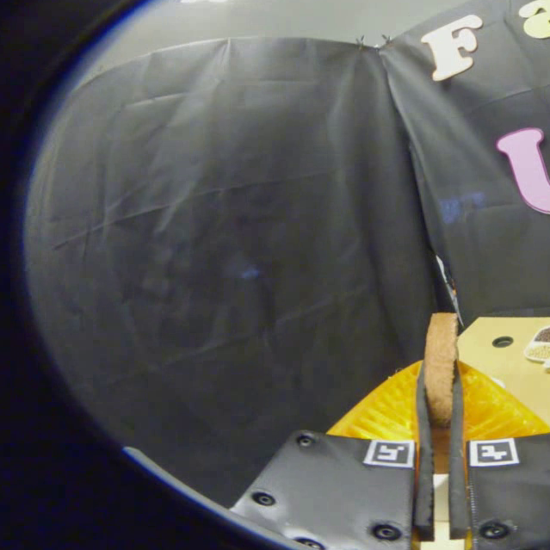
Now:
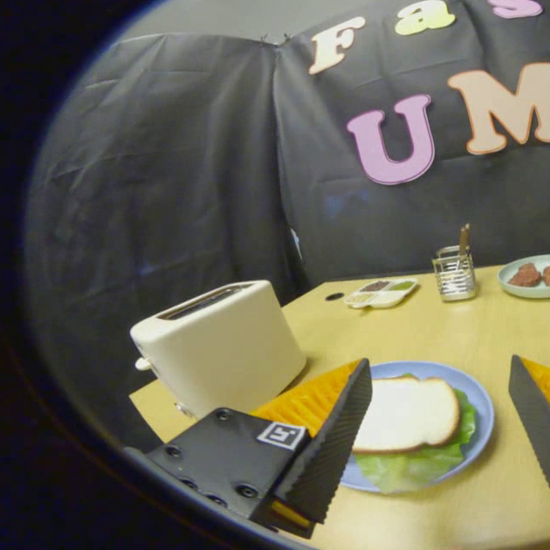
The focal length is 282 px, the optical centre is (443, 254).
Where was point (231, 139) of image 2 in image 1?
[360, 160]
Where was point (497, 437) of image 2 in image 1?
out of view
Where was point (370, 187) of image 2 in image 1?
[530, 216]
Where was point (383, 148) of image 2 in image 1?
[545, 173]
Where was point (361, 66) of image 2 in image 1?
[499, 74]
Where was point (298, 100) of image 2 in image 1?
[428, 112]
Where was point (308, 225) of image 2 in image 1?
[462, 256]
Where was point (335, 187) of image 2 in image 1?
[490, 215]
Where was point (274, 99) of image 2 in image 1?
[399, 111]
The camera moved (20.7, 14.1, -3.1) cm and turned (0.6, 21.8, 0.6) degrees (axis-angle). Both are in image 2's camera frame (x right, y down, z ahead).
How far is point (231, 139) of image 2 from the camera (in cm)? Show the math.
Match in image 1: (360, 160)
Lens distortion: too large to triangulate
Estimated depth ≈ 74.3 cm
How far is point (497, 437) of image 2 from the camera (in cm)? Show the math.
Match in image 1: out of view, so can't triangulate
Estimated depth ≈ 20.9 cm
